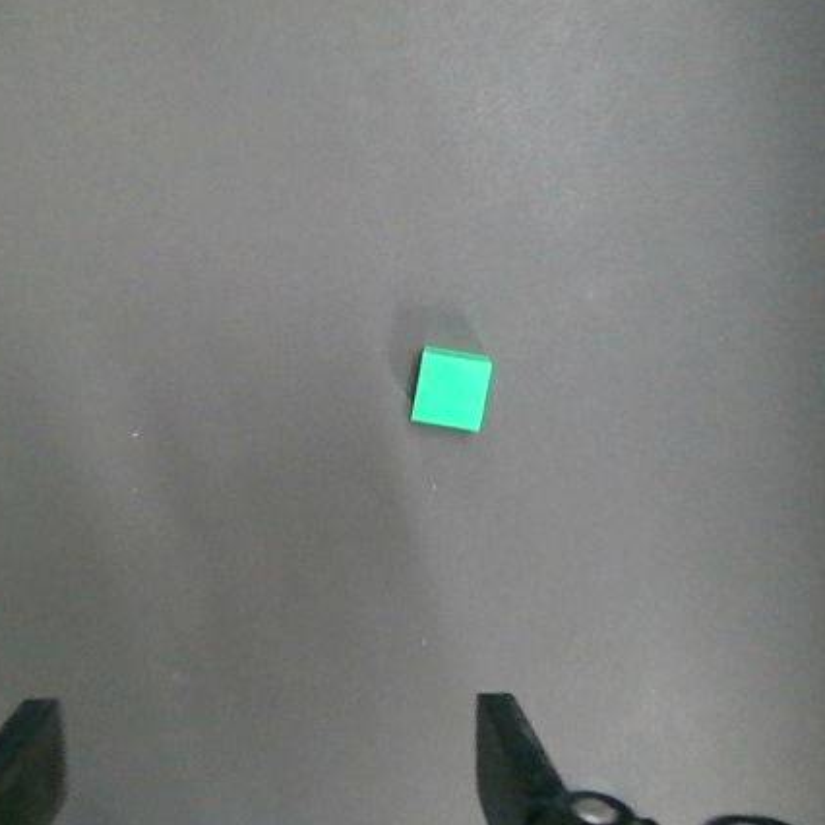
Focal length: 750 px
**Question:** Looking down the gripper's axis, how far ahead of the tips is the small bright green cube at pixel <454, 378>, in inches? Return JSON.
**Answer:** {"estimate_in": 8.8}

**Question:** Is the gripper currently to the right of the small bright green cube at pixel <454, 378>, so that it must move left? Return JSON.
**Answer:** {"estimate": false}

